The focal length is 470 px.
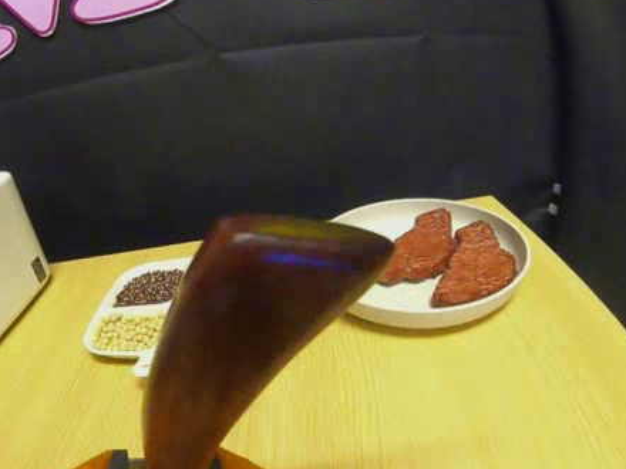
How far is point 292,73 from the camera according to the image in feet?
1.793

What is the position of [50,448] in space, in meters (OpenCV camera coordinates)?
(-0.171, 0.175, 0.246)

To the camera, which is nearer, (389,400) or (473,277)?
(389,400)

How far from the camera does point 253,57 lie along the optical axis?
531 mm

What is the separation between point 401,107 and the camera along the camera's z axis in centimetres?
58.8

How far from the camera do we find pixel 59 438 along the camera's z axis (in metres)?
0.255

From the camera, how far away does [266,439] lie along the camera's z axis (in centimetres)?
25.4

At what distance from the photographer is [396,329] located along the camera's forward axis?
33.5 centimetres

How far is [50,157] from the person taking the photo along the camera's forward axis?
53.7 cm

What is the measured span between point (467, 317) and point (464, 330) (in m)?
0.015

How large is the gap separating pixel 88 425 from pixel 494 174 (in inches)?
25.04

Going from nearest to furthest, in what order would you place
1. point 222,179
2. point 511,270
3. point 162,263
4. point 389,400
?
point 389,400 → point 511,270 → point 162,263 → point 222,179

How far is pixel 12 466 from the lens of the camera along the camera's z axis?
8.91 inches

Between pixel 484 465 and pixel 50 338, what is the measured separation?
386mm

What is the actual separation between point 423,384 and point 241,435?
0.123 m

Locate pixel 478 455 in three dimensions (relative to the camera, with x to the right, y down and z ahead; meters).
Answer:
(0.108, 0.136, 0.221)

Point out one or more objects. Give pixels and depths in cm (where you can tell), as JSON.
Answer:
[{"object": "wooden spoon", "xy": [229, 357]}, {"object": "plate", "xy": [409, 303]}, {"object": "bench", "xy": [471, 428], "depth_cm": 24.0}]

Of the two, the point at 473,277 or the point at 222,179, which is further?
the point at 222,179
